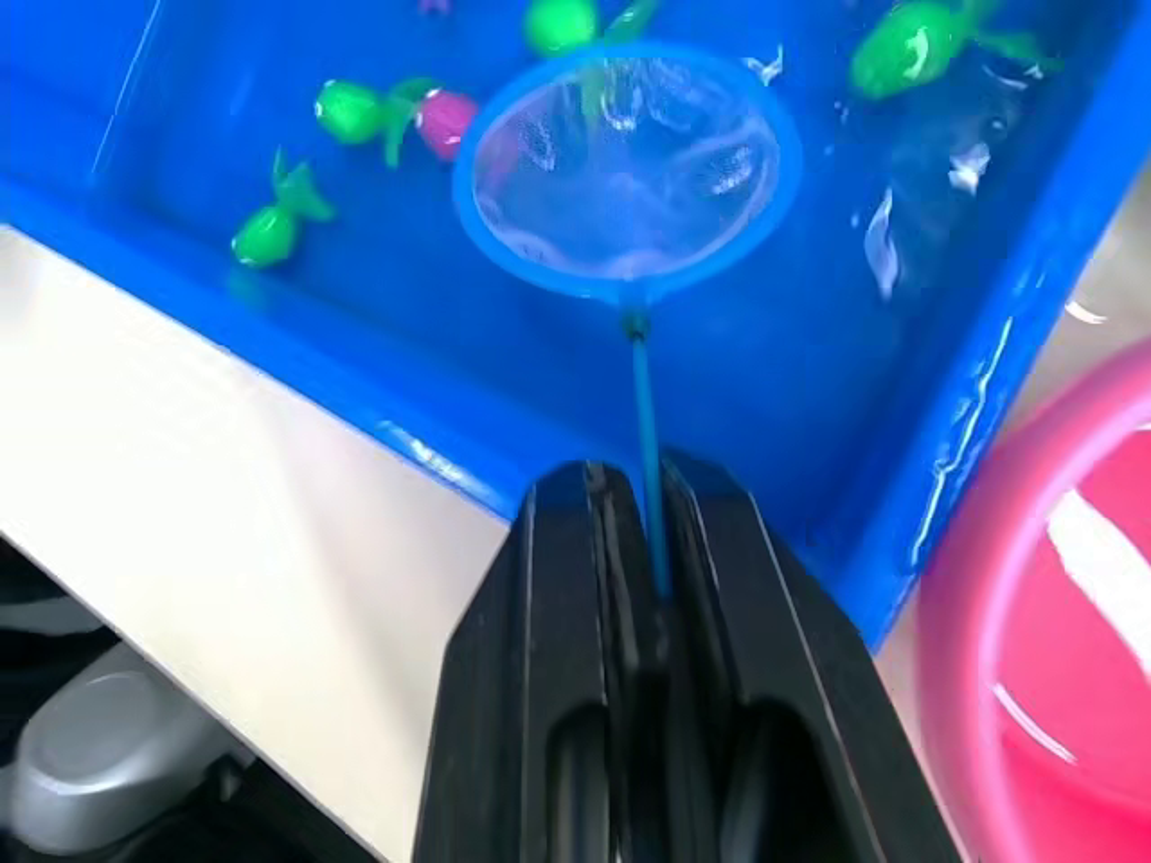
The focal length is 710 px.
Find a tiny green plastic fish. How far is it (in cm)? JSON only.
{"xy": [265, 241], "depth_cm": 21.0}
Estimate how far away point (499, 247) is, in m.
0.151
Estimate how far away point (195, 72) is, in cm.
21.9
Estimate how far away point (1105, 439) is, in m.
0.104
